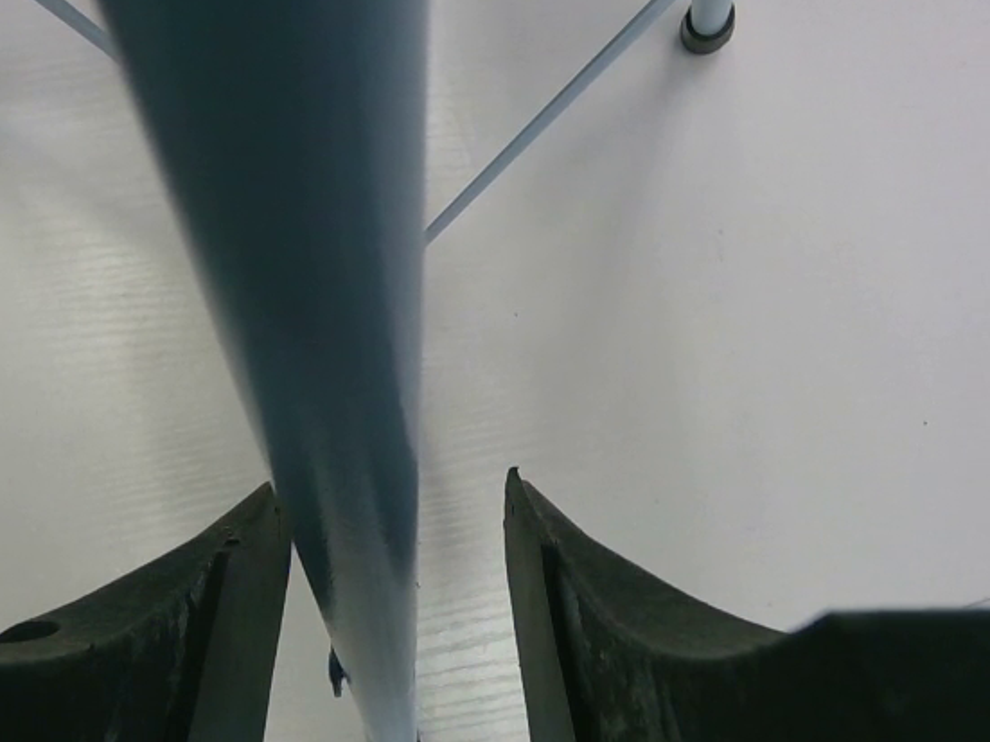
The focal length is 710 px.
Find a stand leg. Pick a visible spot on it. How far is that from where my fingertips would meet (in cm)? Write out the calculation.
Where the fingertips would meet: pixel (396, 498), depth ≈ 14.9 cm
Stand leg: pixel (710, 22), depth ≈ 27.5 cm
Forward = object depth - fingertip depth = 27.5 - 14.9 = 12.6 cm
Right of the fingertips ≈ 11.8 cm
Down from the fingertips ≈ -17.0 cm
Distance = sqrt(forward^2 + right^2 + down^2) = sqrt(12.6^2 + 11.8^2 + (-17.0)^2) = 24.2 cm
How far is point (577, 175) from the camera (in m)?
0.278
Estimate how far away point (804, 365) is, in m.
0.279
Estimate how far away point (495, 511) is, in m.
0.268
